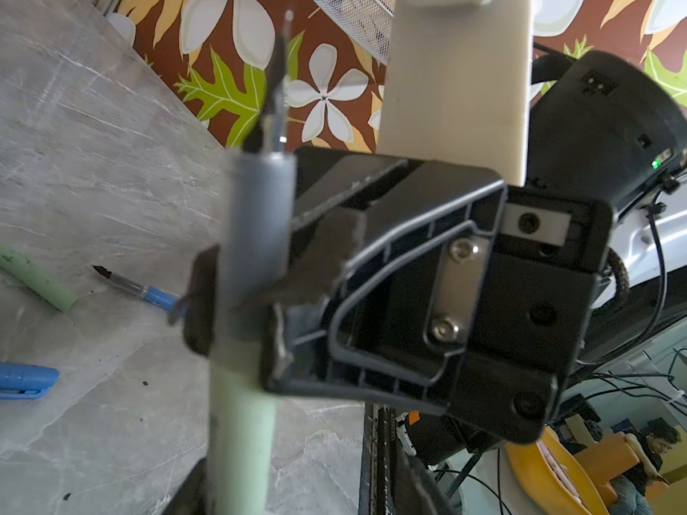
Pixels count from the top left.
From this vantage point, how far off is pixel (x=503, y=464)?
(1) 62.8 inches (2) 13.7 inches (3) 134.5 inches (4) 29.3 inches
4

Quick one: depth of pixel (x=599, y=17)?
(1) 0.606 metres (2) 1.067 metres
1

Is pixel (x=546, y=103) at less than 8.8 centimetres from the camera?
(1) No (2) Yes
1

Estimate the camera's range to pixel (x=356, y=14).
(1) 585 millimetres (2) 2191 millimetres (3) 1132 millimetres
1

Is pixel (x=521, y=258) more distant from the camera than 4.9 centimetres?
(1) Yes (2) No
1

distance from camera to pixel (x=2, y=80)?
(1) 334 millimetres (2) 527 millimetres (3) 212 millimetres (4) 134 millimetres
1

